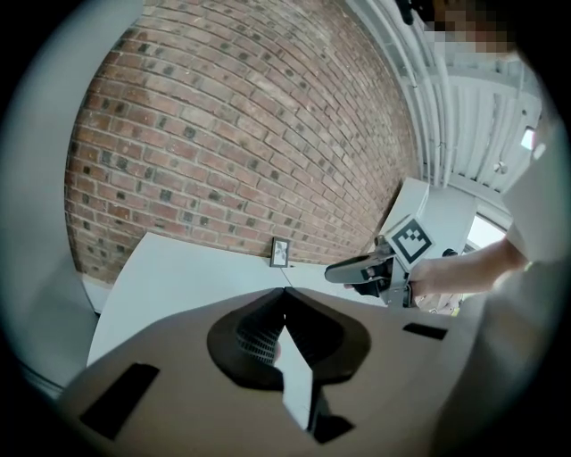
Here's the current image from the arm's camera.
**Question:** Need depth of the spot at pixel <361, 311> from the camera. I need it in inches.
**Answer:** In camera coordinates, the spot at pixel <361, 311> has a depth of 2.6 inches.

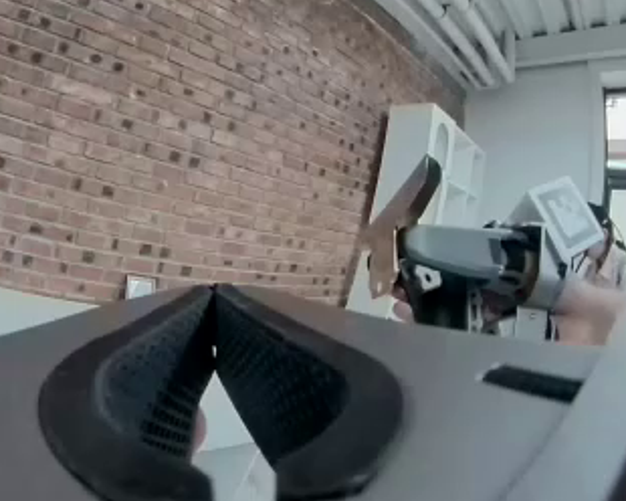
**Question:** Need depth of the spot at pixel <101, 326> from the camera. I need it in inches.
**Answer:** In camera coordinates, the spot at pixel <101, 326> has a depth of 3.0 inches.

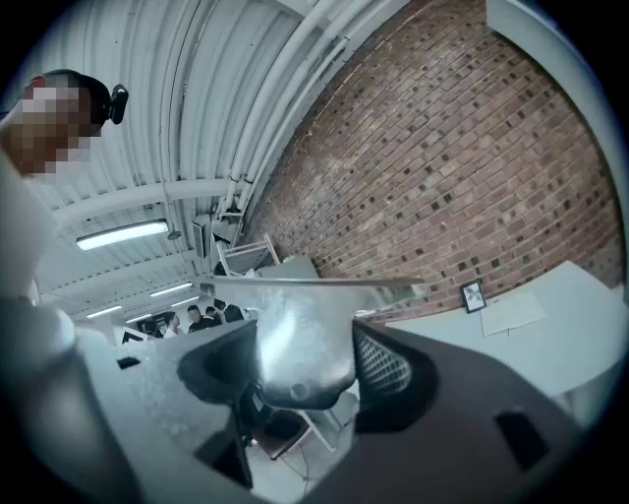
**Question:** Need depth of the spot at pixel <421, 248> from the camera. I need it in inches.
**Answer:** In camera coordinates, the spot at pixel <421, 248> has a depth of 28.8 inches.

